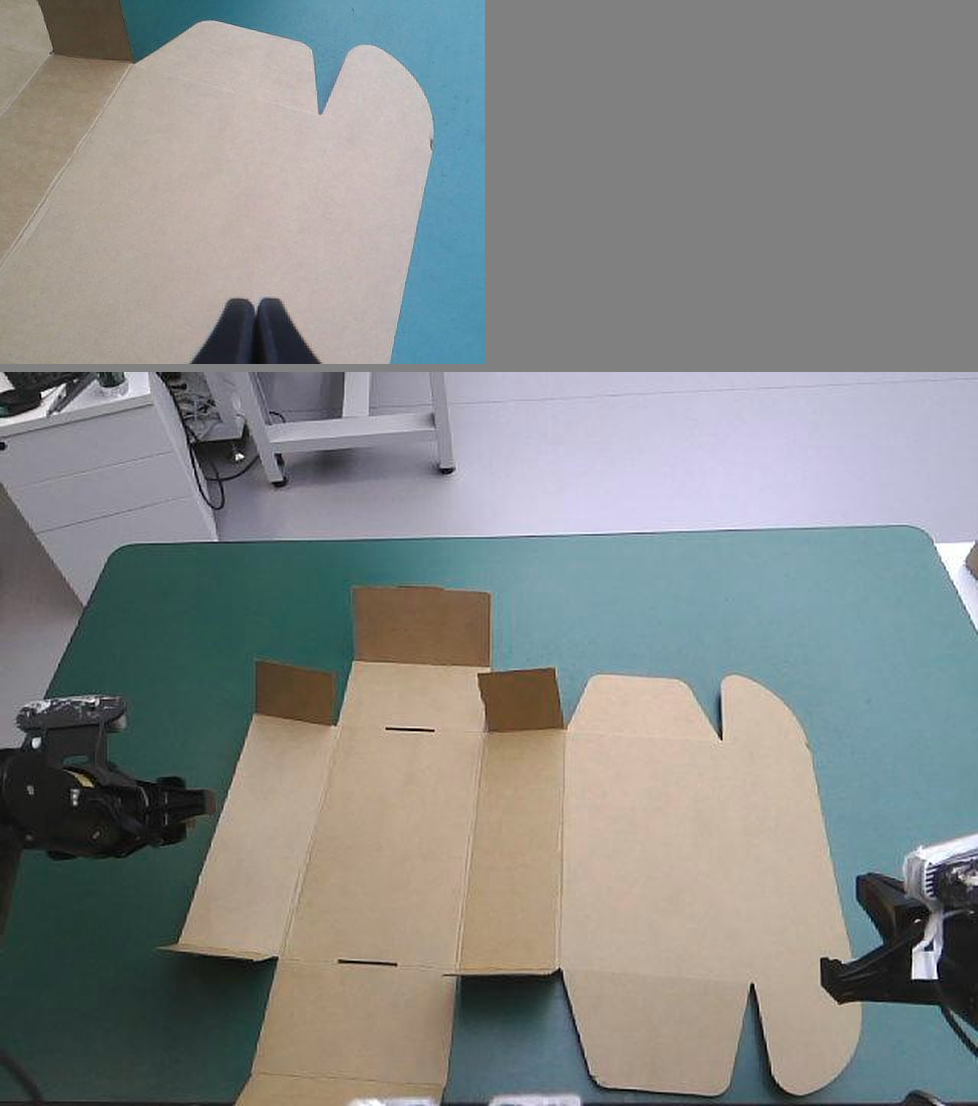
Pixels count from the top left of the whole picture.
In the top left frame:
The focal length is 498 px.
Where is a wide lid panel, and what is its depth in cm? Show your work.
Location: (209, 187)
Edge pixels: (55, 187), (408, 257)
Apparent size = √((408 − 55)² + (257 − 187)²) = 360 px
Real size ≈ 28.2 cm
Distance from the camera = focal length × real size ÷ apparent size = 498 × 28.2 ÷ 360 = 39.0 cm
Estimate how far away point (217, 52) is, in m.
0.49
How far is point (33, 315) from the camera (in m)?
0.35
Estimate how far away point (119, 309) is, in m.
0.35
